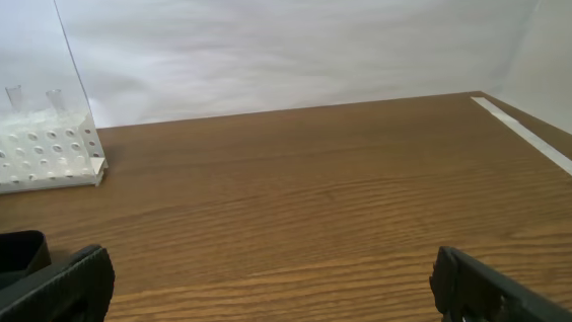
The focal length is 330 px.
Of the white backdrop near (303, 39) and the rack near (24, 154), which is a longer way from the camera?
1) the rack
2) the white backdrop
2
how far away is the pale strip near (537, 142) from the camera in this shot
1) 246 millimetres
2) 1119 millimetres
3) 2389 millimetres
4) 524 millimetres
4
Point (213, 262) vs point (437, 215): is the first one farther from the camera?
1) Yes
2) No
2
